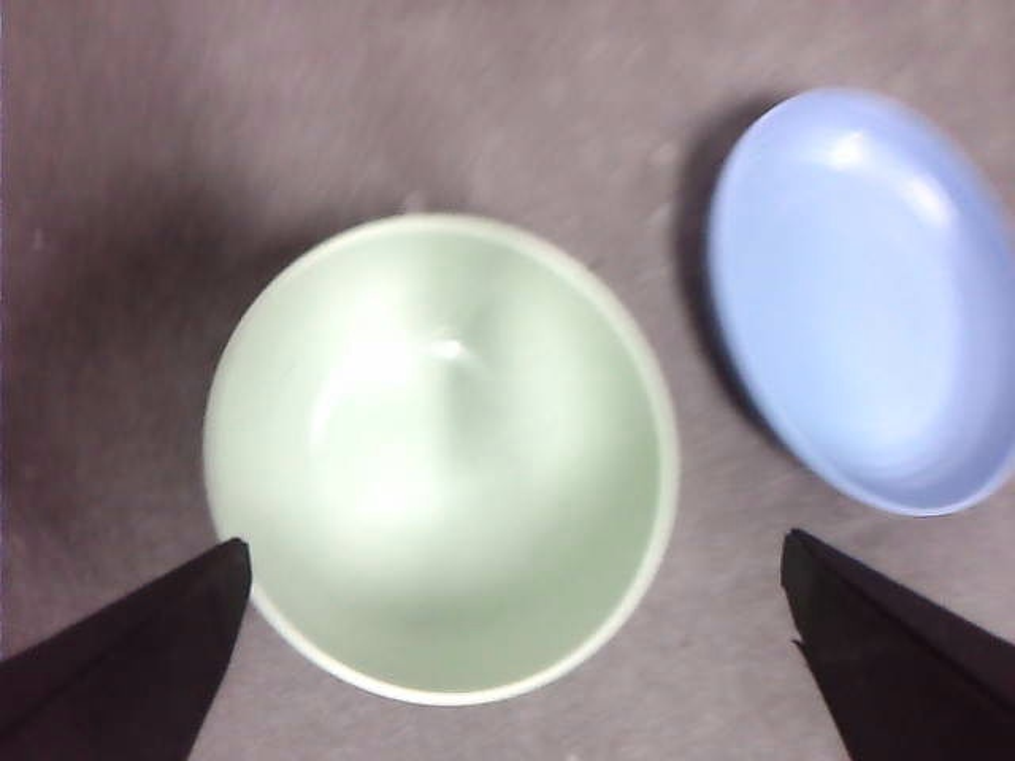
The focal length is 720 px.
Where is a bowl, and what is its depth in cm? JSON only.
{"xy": [436, 460], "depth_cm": 25.3}
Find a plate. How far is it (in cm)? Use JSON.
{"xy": [865, 303], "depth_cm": 34.5}
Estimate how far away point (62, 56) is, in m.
0.232
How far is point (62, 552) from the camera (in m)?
0.206
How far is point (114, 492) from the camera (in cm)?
21.4
